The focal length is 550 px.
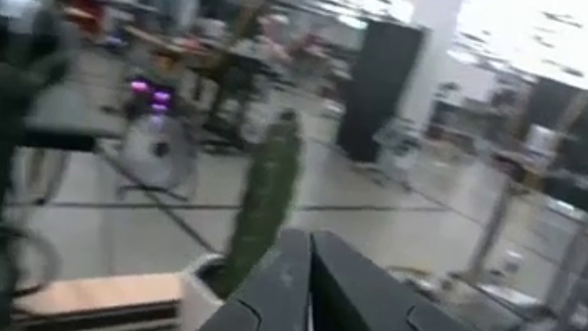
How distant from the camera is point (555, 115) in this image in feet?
10.948

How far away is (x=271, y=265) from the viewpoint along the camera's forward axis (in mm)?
87

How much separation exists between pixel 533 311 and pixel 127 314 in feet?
10.109

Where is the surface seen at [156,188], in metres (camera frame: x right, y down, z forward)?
(-0.917, 0.151, 3.598)

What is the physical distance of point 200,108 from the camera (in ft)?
16.704

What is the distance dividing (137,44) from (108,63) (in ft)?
1.083

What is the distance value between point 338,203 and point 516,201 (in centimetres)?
145.5

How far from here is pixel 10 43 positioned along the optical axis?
444 millimetres

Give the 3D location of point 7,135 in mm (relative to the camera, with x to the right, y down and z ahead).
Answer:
(-223, -23, 411)

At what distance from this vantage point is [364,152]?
5.762 meters

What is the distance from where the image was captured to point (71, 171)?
141.20 inches

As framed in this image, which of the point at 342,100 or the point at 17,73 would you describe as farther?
the point at 342,100

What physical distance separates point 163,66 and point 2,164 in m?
4.801

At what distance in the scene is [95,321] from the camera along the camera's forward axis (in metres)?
0.731

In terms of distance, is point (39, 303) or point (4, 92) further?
point (39, 303)

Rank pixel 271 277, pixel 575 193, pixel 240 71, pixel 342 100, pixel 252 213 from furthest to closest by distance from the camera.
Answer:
pixel 342 100, pixel 240 71, pixel 575 193, pixel 252 213, pixel 271 277

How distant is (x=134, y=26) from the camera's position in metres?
5.021

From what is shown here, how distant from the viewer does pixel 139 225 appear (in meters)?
3.187

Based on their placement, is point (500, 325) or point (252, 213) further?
point (500, 325)

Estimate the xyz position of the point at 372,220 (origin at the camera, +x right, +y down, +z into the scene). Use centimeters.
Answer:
(62.0, 43.9, 447.9)

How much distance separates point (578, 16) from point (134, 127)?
338.5 cm

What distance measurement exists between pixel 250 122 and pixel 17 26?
16.266 feet

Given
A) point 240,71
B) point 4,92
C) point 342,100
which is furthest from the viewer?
point 342,100
